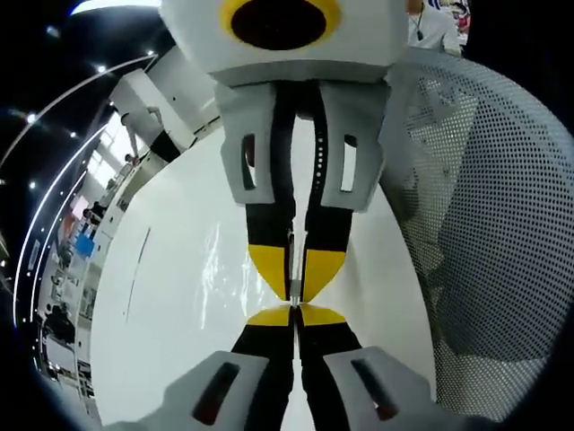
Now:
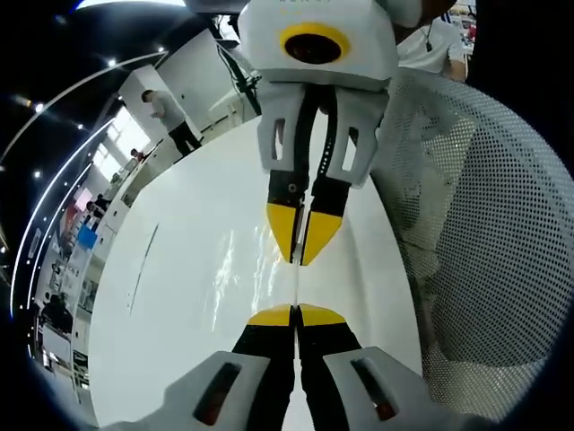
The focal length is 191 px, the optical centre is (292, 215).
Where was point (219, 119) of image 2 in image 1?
[211, 120]
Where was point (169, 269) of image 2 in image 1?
[161, 273]
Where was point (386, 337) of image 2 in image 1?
[388, 335]
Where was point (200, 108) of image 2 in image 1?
[192, 109]
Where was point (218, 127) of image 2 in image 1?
[211, 128]
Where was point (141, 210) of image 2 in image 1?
[134, 216]
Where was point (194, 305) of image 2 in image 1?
[185, 309]
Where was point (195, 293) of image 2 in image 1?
[186, 296]
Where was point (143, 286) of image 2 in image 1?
[137, 292]
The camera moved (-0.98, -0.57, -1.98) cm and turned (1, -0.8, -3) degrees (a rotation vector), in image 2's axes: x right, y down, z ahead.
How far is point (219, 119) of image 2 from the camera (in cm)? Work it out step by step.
Match in image 1: (211, 120)
Lens distortion: too large to triangulate
Estimated depth: about 414.5 cm
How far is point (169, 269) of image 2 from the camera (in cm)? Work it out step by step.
Match in image 1: (161, 273)
Lens distortion: too large to triangulate
Estimated depth: about 33.1 cm
